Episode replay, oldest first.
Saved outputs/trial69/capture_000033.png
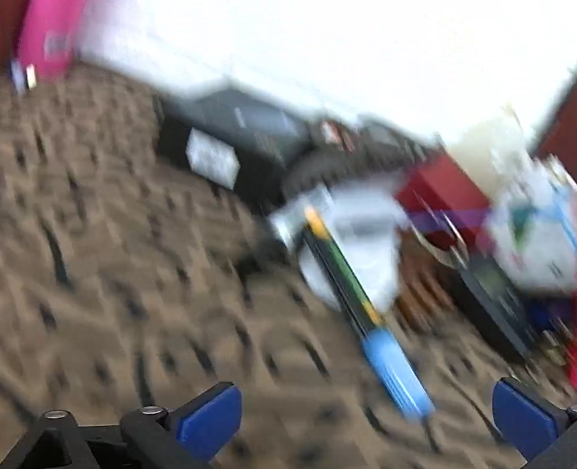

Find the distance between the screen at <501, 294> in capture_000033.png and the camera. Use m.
~0.284 meters

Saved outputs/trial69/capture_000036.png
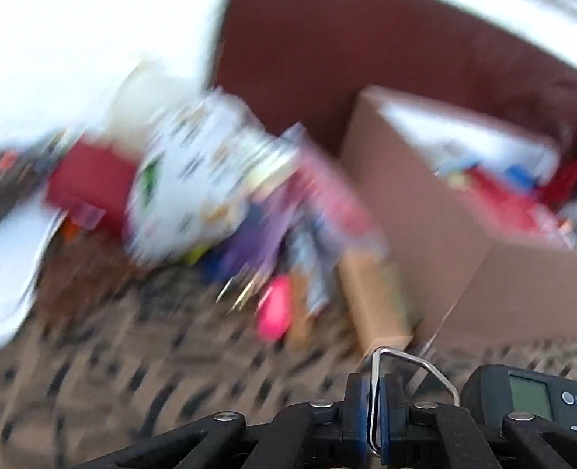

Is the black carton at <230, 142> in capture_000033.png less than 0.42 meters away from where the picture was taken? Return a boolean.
True

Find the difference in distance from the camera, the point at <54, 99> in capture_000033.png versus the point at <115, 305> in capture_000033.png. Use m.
~0.133 meters

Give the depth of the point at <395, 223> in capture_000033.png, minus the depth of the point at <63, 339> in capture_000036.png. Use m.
0.076 meters

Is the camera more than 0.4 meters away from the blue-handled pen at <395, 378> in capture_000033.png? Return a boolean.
False

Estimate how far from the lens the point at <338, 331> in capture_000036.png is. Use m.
~0.318 meters

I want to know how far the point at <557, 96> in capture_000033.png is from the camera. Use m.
~0.385 meters

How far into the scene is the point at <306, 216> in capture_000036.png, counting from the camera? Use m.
~0.368 meters

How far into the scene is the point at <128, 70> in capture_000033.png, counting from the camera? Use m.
~0.446 meters

